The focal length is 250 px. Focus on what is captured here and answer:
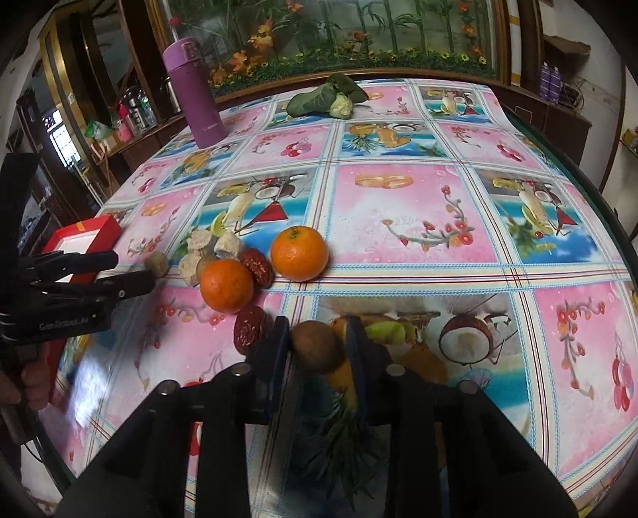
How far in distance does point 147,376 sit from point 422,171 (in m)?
0.290

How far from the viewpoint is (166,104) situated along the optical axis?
3.747 ft

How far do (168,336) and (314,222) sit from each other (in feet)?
0.461

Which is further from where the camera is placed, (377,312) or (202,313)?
(202,313)

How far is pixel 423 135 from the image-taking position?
27.2 cm

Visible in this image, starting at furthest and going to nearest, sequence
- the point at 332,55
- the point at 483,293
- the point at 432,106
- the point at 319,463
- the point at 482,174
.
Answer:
the point at 332,55, the point at 432,106, the point at 482,174, the point at 483,293, the point at 319,463

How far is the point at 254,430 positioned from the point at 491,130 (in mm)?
462

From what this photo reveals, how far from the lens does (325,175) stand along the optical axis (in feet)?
0.768

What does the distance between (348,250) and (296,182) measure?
107 millimetres

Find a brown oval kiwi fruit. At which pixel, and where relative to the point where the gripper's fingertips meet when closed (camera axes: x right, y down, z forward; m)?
(318, 346), offset (0.000, 0.002, -0.021)

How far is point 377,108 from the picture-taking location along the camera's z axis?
36.5cm

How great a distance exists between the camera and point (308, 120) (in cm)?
37.1

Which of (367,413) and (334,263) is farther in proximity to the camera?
(334,263)

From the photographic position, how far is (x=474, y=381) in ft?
0.312

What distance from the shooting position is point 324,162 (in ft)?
0.831

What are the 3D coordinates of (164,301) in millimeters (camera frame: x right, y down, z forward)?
(-121, 31, 168)

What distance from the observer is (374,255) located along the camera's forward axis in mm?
160

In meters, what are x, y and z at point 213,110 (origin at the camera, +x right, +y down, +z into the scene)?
(-0.187, -0.279, 0.359)
